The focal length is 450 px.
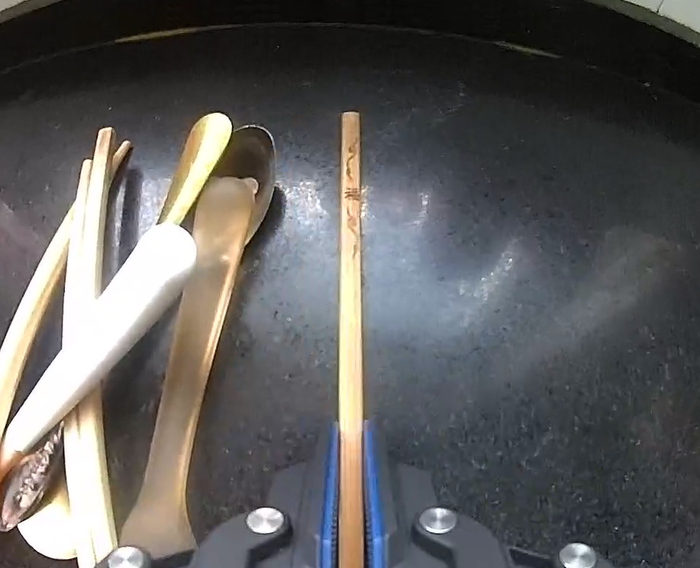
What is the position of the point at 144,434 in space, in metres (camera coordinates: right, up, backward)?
(-0.064, -0.045, -0.122)

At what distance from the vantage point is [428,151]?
16.8 centimetres

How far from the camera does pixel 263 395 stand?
0.429ft

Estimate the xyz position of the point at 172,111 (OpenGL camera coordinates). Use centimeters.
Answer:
(-7.8, 7.9, -17.9)

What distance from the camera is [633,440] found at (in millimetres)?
123

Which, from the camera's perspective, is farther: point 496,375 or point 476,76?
point 476,76

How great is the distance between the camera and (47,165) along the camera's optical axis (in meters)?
0.170

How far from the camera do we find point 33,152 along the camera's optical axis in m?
0.175

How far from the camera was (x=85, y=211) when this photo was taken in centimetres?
14.1

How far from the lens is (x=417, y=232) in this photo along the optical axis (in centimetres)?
15.3

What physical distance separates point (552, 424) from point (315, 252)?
96mm

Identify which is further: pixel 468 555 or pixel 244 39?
pixel 244 39

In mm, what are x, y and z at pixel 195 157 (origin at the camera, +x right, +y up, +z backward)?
(-52, 43, -141)

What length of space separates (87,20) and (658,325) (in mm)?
319

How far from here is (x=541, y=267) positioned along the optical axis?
0.148m

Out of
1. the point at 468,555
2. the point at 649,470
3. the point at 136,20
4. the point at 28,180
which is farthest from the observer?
the point at 136,20

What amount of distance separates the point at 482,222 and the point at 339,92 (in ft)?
0.274

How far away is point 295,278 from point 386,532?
92mm

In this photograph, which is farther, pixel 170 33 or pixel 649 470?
pixel 170 33

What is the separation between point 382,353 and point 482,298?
3.8 centimetres

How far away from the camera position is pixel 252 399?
0.427 feet

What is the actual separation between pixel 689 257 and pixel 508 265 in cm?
9.1

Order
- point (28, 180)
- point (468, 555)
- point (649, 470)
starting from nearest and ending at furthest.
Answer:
point (468, 555)
point (649, 470)
point (28, 180)
